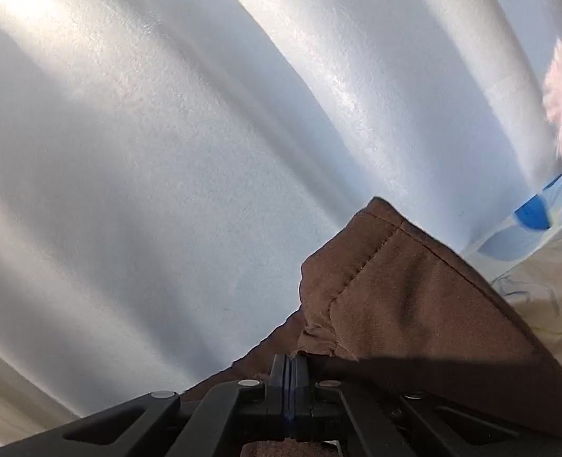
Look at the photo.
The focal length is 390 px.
What's the z-distance of point (165, 4) from the camera? A rough figure will do. Approximately 0.18 m
Find the depth of point (44, 392). A rough figure will do. Approximately 0.32 m
How far is point (428, 425) from me, looking through this camera? A rough figure will do. Approximately 0.07 m
Point (507, 73) further away than point (252, 329)? Nope
What's the z-distance of point (72, 117) from the camera? A rough figure will do. Approximately 0.20 m
Say whether point (20, 274) is located less than 0.13 m from the camera that shot this. Nope
